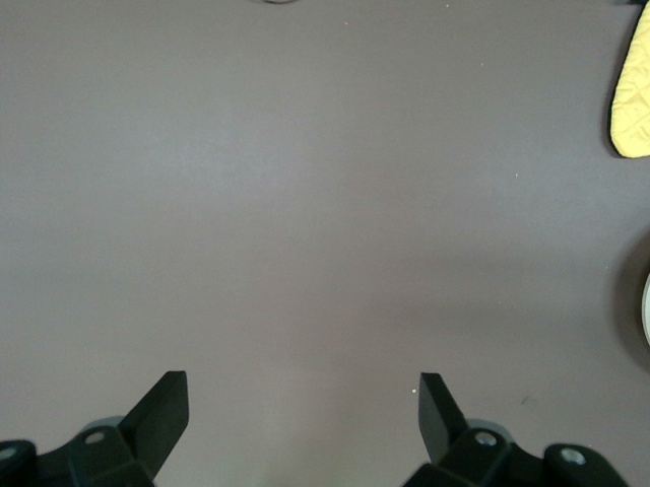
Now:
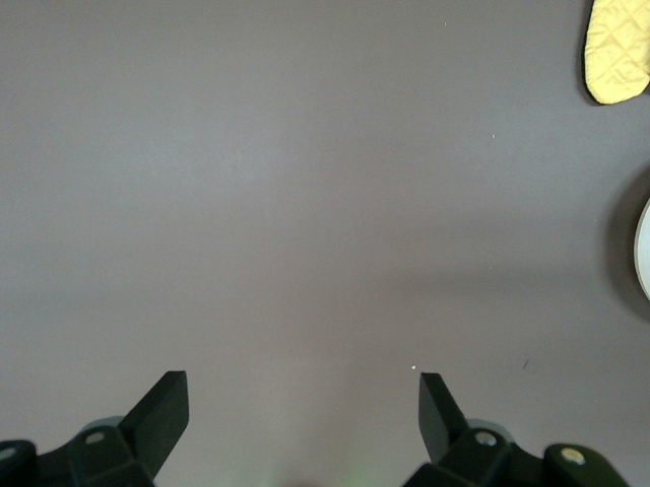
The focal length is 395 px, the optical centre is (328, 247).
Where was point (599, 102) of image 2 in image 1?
[621, 155]
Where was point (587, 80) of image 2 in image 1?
[612, 133]
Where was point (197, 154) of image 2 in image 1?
[229, 159]
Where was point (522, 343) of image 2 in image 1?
[523, 379]
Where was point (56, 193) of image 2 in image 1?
[87, 179]
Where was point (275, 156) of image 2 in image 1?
[304, 170]
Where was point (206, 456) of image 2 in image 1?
[197, 456]
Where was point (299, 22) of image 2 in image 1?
[343, 46]
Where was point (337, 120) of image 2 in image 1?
[369, 142]
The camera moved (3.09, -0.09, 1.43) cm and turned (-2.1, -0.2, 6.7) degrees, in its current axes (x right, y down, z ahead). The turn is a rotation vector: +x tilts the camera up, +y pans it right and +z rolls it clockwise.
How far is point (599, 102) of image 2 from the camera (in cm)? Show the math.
Same point in image 1: (621, 155)
Lens distortion: small
With the camera's turn undone = (621, 155) rotated by (2.1, 0.2, -6.7) degrees = (613, 105)
Shift in x = 613 - 599 = 14 px
Pixels from centre = 613 - 328 = 285 px
Depth = (focal length · move right - pixels from centre · move ahead) / shift = (395 · 3.09 - 285 · 1.43) / 14 = (1220.55 - 407.55) / 14 = 813 / 14 = 58.1 cm
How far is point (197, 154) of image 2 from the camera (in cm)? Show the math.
Same point in image 1: (229, 159)
Lens distortion: small
With the camera's turn undone = (229, 159) rotated by (2.1, 0.2, -6.7) degrees = (219, 156)
Shift in x = 219 - 197 = 22 px
Pixels from centre = 219 - 328 = -109 px
Depth = (focal length · move right - pixels from centre · move ahead) / shift = (395 · 3.09 - (-109) · 1.43) / 22 = (1220.55 - (-155.87)) / 22 = 1376.42 / 22 = 62.6 cm
